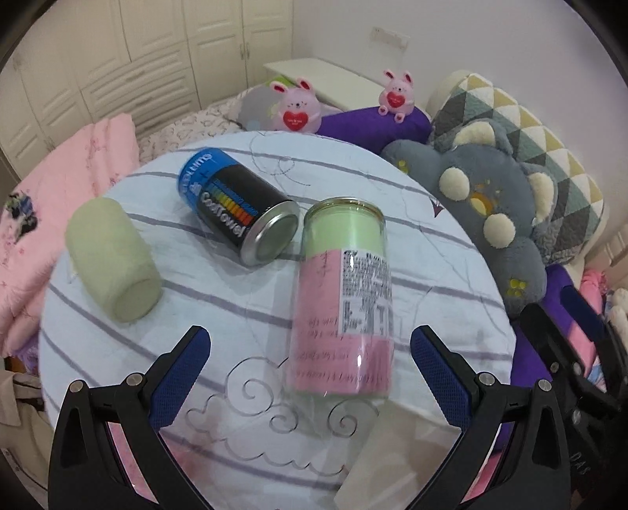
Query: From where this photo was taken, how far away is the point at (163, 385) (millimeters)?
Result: Close to 64 mm.
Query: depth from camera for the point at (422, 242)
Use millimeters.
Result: About 226 mm.
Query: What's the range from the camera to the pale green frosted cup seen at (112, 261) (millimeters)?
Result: About 138 mm from the camera.
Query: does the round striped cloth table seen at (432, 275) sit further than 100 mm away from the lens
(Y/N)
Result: Y
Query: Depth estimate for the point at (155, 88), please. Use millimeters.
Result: I'd say 1054 mm.
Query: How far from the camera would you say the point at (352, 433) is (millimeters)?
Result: Maybe 142 mm.
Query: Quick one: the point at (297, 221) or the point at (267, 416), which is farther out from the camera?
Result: My answer is the point at (297, 221).
